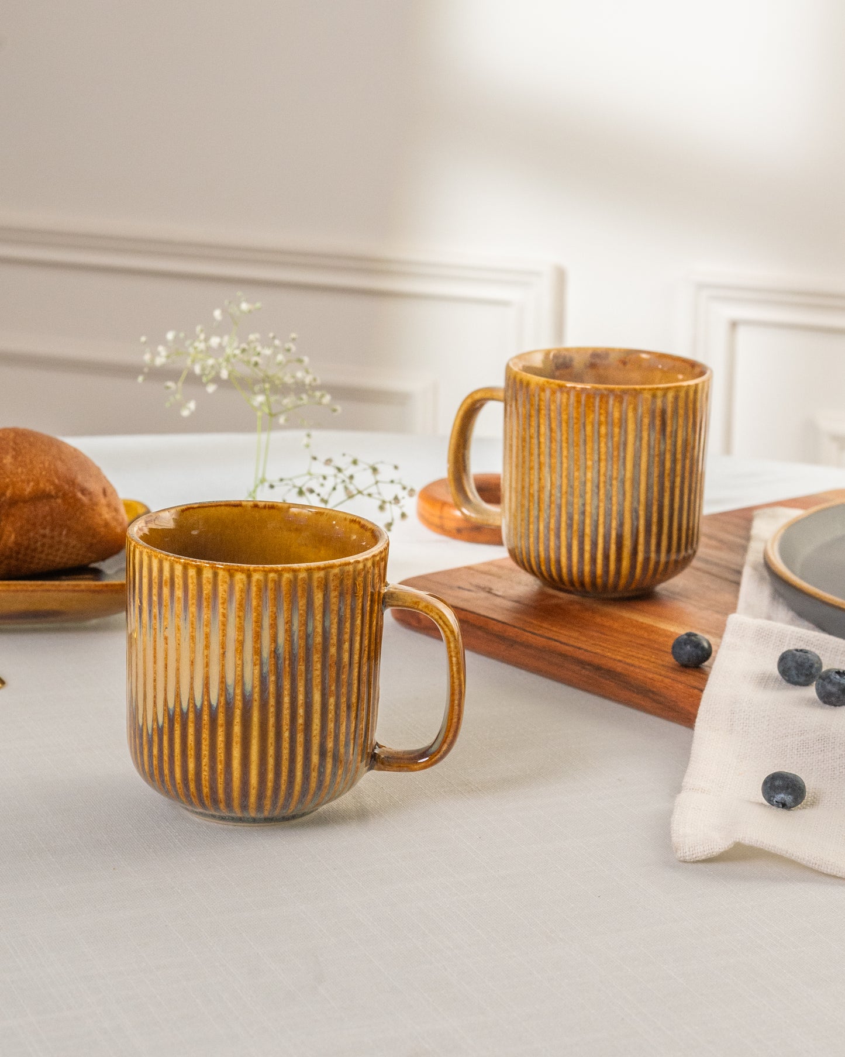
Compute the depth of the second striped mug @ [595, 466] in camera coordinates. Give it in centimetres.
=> The z-distance from the camera to the second striped mug @ [595, 466] is 72.8 cm.
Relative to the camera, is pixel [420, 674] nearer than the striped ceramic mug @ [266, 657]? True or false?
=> False
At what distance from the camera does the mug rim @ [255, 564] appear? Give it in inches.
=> The distance from the camera to the mug rim @ [255, 564] is 22.9 in.
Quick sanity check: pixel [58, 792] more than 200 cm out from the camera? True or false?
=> False
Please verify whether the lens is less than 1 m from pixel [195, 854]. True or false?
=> True
